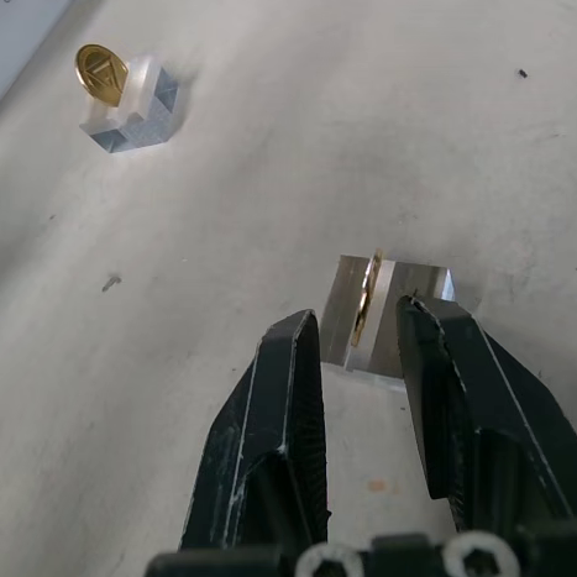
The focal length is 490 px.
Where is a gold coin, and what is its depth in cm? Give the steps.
Location: (100, 68)
Edge pixels: (90, 94), (111, 52)
Size in pixels = sqrt((111 - 90)^2 + (94 - 52)^2) = 47 px
Real size ≈ 1.8 cm
Depth = focal length * real size / size in pixels = 490 * 1.8 / 47 = 18.8 cm
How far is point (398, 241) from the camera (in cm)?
14.3
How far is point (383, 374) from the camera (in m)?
0.116
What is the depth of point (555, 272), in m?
0.124
